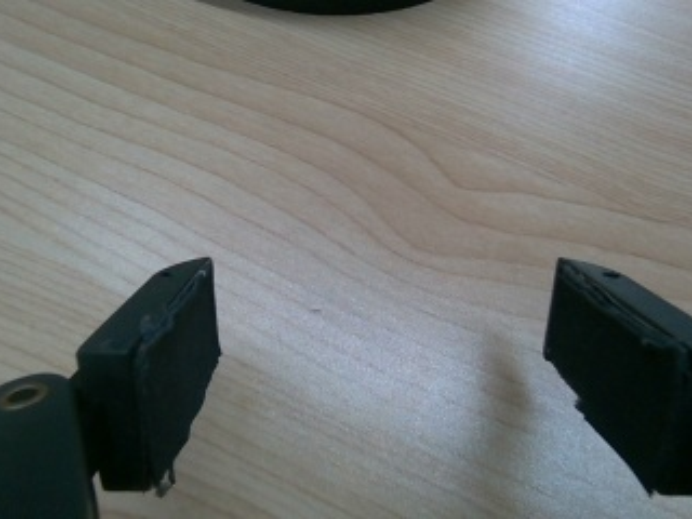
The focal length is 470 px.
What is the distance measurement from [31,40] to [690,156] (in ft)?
0.746

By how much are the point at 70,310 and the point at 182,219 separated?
38 millimetres

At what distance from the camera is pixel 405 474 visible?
10.6 cm

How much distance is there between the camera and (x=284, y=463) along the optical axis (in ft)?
0.349

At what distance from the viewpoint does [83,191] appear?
13.9 cm

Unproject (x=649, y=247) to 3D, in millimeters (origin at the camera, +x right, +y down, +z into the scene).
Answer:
(85, -3, 132)

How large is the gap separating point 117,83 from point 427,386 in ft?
0.459

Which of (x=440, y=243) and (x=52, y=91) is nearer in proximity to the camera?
(x=440, y=243)

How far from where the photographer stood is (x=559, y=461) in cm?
10.7

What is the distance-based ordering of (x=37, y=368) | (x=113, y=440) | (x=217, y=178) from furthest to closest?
(x=217, y=178) > (x=37, y=368) > (x=113, y=440)

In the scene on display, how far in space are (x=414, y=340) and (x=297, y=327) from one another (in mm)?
30

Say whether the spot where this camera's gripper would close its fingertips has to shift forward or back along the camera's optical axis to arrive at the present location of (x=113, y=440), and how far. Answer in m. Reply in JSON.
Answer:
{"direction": "back", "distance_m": 0.048}

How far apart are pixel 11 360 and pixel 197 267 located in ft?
0.220

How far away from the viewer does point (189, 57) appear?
6.45 inches

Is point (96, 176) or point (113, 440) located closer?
point (113, 440)

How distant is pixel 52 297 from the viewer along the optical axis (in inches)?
4.86

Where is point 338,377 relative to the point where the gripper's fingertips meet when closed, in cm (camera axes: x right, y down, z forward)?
(-0.9, 2.2, 0.3)

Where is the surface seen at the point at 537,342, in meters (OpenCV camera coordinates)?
(0.049, 0.021, 0.120)

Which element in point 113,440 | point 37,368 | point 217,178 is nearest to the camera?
point 113,440

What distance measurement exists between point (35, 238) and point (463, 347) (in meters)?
0.121

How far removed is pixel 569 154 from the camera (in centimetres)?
14.6

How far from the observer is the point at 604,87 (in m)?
0.159

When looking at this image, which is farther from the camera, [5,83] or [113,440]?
[5,83]

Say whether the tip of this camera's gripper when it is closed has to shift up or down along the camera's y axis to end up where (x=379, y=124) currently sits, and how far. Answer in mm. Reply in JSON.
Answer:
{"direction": "up", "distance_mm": 50}

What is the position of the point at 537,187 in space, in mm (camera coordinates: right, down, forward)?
(57, -22, 141)

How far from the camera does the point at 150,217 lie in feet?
0.442

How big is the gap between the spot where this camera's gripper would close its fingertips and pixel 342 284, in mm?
16
